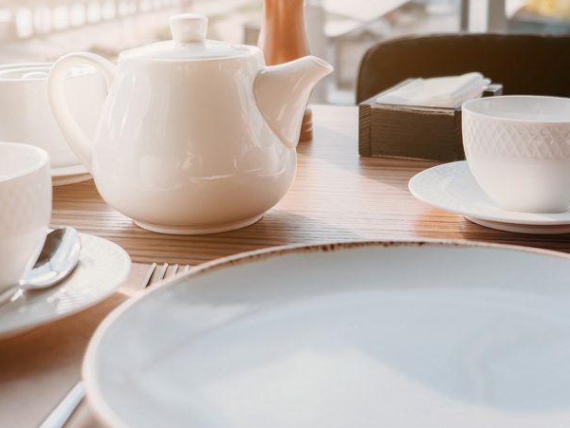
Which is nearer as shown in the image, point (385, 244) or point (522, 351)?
point (522, 351)

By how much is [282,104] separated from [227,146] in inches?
2.2

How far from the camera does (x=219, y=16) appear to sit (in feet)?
6.95

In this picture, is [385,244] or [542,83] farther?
[542,83]

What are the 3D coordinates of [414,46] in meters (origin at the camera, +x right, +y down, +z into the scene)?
(0.20, -0.26, 1.32)

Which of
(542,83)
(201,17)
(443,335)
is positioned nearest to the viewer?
(443,335)

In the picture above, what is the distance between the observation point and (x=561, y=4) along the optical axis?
84.1 inches

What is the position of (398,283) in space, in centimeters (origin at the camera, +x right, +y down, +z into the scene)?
(6, 4, 47)

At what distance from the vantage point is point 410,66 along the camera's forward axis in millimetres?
1316

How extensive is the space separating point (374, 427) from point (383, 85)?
104cm

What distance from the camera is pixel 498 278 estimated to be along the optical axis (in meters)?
0.46

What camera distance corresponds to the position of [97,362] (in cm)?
34

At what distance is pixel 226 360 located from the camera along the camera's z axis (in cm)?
39

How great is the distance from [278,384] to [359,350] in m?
0.05

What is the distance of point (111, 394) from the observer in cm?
33

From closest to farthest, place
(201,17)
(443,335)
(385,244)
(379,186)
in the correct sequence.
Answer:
1. (443,335)
2. (385,244)
3. (201,17)
4. (379,186)

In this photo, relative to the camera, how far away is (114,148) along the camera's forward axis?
0.62m

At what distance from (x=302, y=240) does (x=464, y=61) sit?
772 mm

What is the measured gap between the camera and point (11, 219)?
474 millimetres

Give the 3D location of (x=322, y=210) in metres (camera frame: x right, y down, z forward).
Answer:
(0.03, 0.00, 0.70)

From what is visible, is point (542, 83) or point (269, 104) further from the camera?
point (542, 83)

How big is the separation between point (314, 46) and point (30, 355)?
1.83 m

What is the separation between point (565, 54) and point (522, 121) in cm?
74
